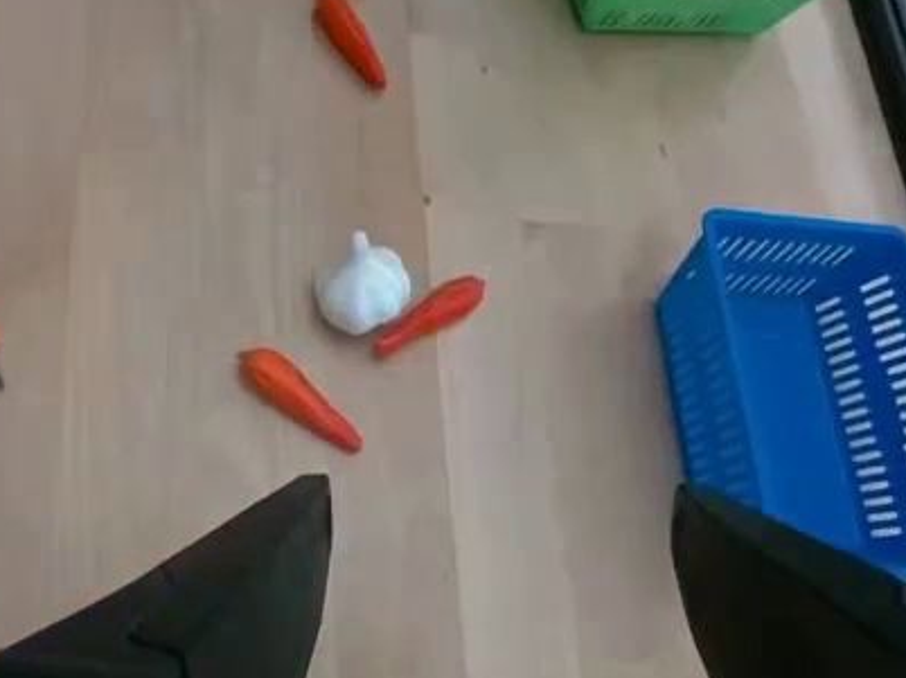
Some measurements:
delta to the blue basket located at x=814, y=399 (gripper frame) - 17 cm to the right, 8 cm down, 23 cm forward
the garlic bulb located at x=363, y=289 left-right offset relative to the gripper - 4 cm to the left
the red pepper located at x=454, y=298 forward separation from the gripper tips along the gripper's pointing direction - 20 cm
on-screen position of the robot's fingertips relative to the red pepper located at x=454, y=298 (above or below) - below
